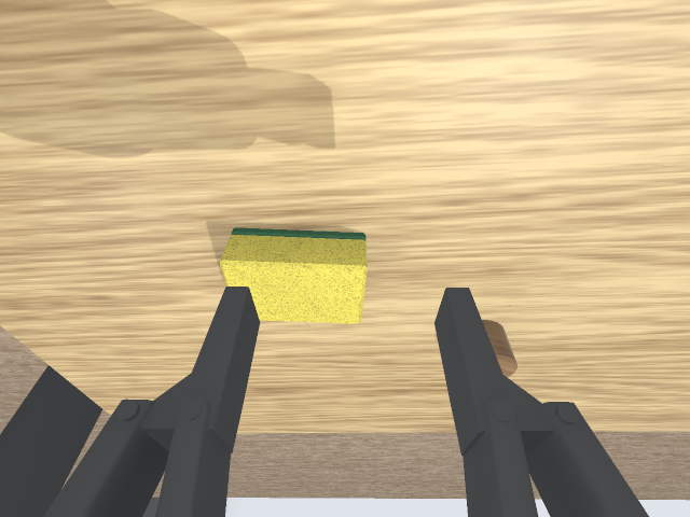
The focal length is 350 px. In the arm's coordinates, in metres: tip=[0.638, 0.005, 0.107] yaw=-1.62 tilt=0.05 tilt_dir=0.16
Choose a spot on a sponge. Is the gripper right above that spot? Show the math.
Sponge: at (299, 273)
Spot straight below the gripper: (349, 162)
Error right in the picture ≈ -0.028 m
Error up in the picture ≈ -0.053 m
Picture right, in the arm's axes = (cos(yaw), sin(yaw)) = (cos(-1.62), sin(-1.62)) = (-0.049, -0.999)
Picture up, in the arm's axes = (-sin(yaw), cos(yaw)) = (0.999, -0.049)
Move = error right × picture right + error up × picture up = -0.028 × (-0.049, -0.999) + (-0.053) × (0.999, -0.049) = (-0.052, 0.031) m
New position = tip + move = (0.638, 0.005) + (-0.052, 0.031) = (0.586, 0.036) m
Distance to move = √((-0.052)² + 0.031²) = 0.061 m
Lined up (within 0.02 m)? 0.061 ≥ 0.02, so no
